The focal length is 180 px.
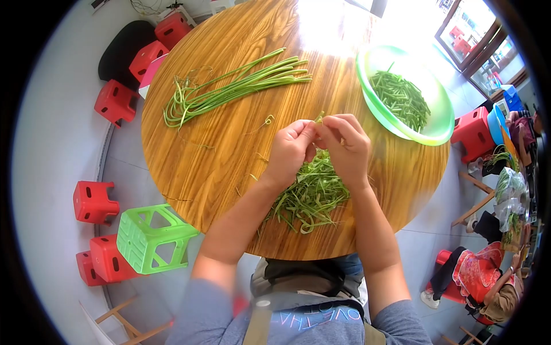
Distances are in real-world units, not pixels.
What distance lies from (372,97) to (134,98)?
1942 millimetres

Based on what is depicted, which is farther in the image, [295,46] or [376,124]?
[295,46]

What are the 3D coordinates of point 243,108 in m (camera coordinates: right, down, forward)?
(-0.089, -0.165, 0.394)

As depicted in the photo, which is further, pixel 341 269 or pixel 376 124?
pixel 341 269

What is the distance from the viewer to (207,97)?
39.8cm

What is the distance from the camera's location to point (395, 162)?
347mm

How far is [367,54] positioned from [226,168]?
1.410ft

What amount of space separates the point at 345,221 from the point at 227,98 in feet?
1.306

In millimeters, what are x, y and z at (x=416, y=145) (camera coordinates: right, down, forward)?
(350, -82, 348)

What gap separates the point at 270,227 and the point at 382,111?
1.047 feet

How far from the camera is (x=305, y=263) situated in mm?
433

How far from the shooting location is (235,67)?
1.379 feet

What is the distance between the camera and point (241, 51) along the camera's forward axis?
431 mm

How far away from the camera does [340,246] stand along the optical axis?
0.329 metres

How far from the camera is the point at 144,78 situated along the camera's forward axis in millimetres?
770

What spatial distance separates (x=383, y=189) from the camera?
1.118 ft

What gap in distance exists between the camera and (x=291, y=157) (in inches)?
9.79

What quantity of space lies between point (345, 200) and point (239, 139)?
264 millimetres

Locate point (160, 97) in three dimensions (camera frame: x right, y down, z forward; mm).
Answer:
(-387, -258, 425)

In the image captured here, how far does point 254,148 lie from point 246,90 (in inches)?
6.26
